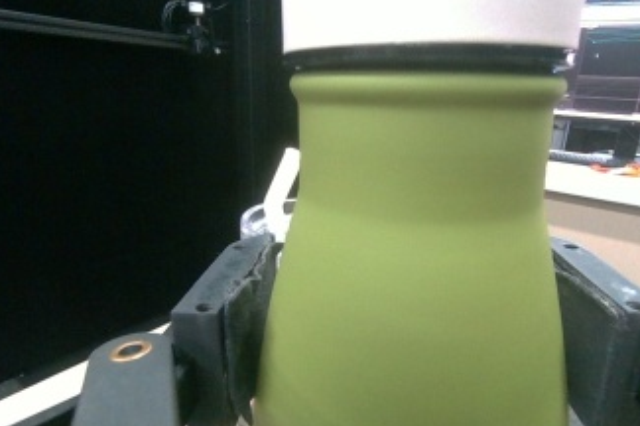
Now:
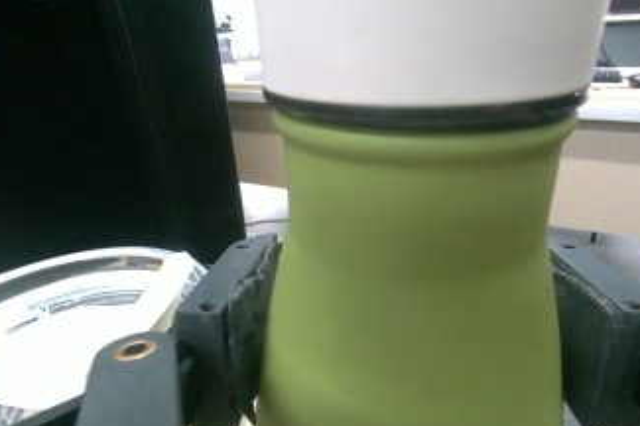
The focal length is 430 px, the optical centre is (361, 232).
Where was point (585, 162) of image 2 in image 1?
[636, 246]
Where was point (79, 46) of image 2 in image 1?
[211, 93]
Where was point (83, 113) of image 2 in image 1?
[202, 145]
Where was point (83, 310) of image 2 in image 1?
hidden
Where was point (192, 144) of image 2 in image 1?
hidden
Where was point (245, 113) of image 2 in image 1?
hidden
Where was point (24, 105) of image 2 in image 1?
[163, 133]
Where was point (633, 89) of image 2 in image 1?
out of view
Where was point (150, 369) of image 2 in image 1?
on the gripper
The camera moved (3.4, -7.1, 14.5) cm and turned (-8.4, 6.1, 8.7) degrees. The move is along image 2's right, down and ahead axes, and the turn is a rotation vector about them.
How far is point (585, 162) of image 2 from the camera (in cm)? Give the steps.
In image 1: (636, 246)
Lens distortion: small
With the camera's turn undone = (636, 246) rotated by (8.4, -6.1, -8.7) degrees = (573, 147)
Disparity in y = 147 - 162 = -15 px
Pixels from centre = 147 - 232 = -85 px
Depth = (focal length * move down - pixels from centre * move ahead) / disparity = (430 * (-7.1) - (-85) * 14.5) / (-15) = (-3053 - (-1232.5)) / (-15) = -1820.5 / (-15) = 121.4 cm
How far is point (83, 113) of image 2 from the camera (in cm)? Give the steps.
In image 1: (202, 145)
Lens distortion: small
With the camera's turn undone = (202, 145) rotated by (8.4, -6.1, -8.7) degrees = (123, 102)
Disparity in x = 123 - 83 = 40 px
Pixels from centre = 123 - 361 = -238 px
Depth = (focal length * move right - pixels from centre * move ahead) / disparity = (430 * 3.4 - (-238) * 14.5) / 40 = (1462 - (-3451)) / 40 = 4913 / 40 = 122.8 cm
